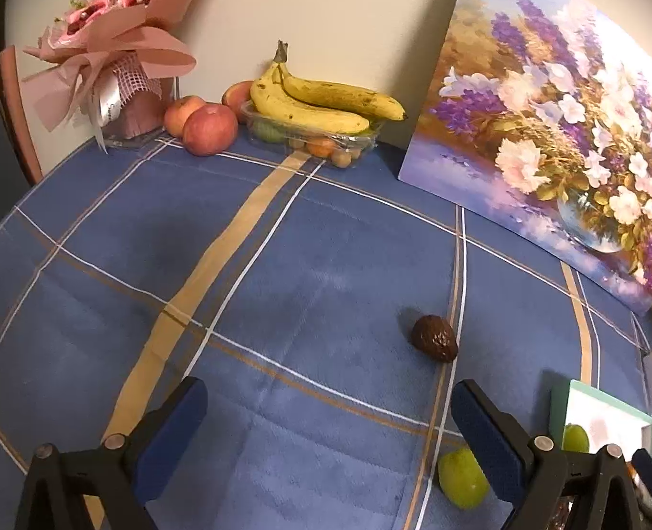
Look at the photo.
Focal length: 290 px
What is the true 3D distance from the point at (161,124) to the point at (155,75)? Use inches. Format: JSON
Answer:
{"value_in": 6.8}
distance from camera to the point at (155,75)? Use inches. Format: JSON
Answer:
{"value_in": 8.8}
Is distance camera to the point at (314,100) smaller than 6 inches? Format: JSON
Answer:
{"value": false}
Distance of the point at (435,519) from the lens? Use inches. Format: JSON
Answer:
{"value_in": 5.6}
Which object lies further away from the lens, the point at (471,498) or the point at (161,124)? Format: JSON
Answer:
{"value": "point at (161,124)"}
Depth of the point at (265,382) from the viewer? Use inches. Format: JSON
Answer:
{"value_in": 7.7}
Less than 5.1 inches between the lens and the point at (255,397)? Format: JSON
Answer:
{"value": false}
